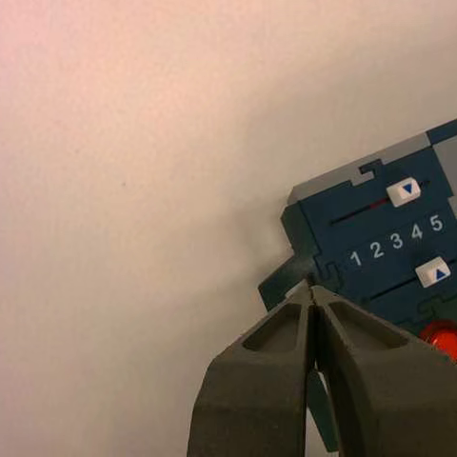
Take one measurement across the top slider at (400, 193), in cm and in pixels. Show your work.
Actual span ≈ 2.0 cm
Edges: (390, 198), (418, 185)
Apparent span = √((418 − 390)² + (198 − 185)²) = 31 px
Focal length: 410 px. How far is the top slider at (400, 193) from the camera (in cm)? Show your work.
Depth = focal length × actual span / apparent span = 410 × 2.0 / 31 = 26.5 cm
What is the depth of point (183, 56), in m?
0.36
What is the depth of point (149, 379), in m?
0.34
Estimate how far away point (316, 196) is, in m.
0.27
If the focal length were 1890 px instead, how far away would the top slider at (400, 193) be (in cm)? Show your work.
Depth = focal length × actual span / apparent span = 1890 × 2.0 / 31 = 121.9 cm
